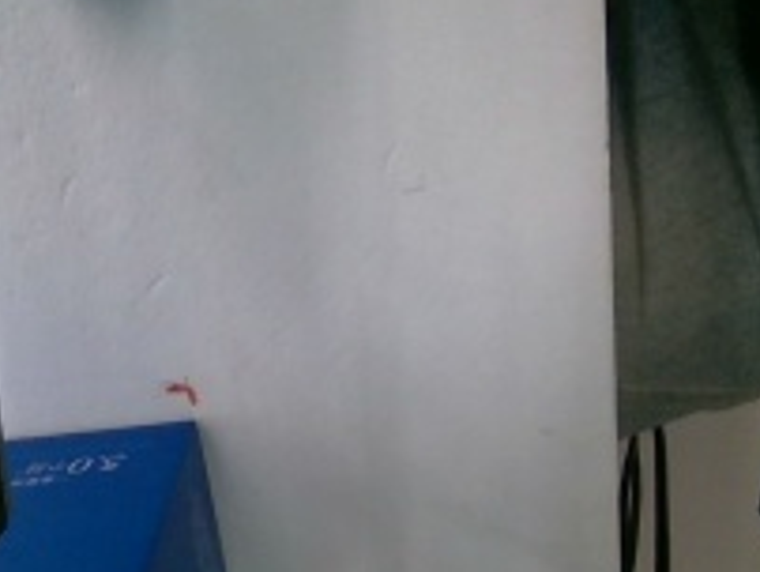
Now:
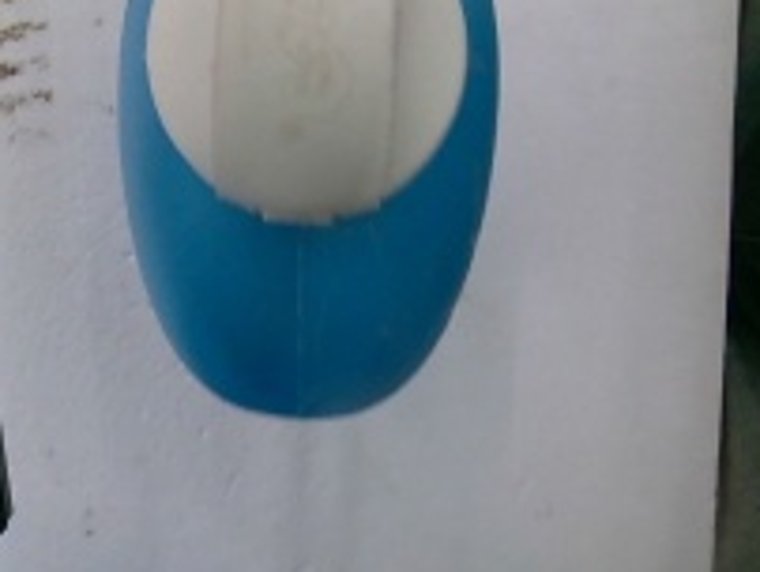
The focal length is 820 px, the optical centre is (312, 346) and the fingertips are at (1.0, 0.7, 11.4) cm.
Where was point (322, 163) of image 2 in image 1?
out of view
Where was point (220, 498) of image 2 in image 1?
[56, 210]
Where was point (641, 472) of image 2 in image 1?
[520, 124]
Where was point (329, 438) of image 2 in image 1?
[162, 127]
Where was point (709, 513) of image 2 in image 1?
[602, 165]
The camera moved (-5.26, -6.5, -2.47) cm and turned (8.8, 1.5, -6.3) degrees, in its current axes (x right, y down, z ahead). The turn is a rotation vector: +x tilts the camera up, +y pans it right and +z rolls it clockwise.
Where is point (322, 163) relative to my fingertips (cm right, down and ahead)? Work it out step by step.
Match in image 1: out of view, so can't triangulate
Depth by eye ≈ 12.3 cm
Right of the camera = (x − centre x) × depth ÷ focal length = (322 − 312) × 12.3 ÷ 820 = 0.1 cm
Down from the camera = (y − centre y) × depth ÷ focal length = (163 − 346) × 12.3 ÷ 820 = -2.7 cm
Offset = (right, down, depth) − fingertips = (0.1, -2.7, 12.3) − (1.0, 0.7, 11.4) = (-0.9, -3.4, 0.9) cm
Between the fingers? no
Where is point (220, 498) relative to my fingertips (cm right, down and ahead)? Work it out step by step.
Match in image 1: (56, 210)
Lens distortion: small
Without the rotation = (56, 210) rotated by (-8.8, -1.5, 6.3) degrees = (46, 308)
Parallax in y = 308 − 498 = -190 px
Pixels from centre = 308 − 346 = -38 px
Depth = (focal length × move down − pixels from centre × move ahead) ÷ parallax = (820 × (-6.5) − (-38) × (-2.47)) ÷ (-190) = (-5330 − 93.86) ÷ (-190) = -5423.86 ÷ (-190) = 28.5 cm
Right of the camera = (x − centre x) × depth ÷ focal length = (220 − 312) × 28.5 ÷ 820 = -3.2 cm
Down from the camera = (y − centre y) × depth ÷ focal length = (498 − 346) × 28.5 ÷ 820 = 5.3 cm
Offset = (right, down, depth) − fingertips = (-3.2, 5.3, 28.5) − (1.0, 0.7, 11.4) = (-4.2, 4.6, 17.1) cm
Between the fingers? no
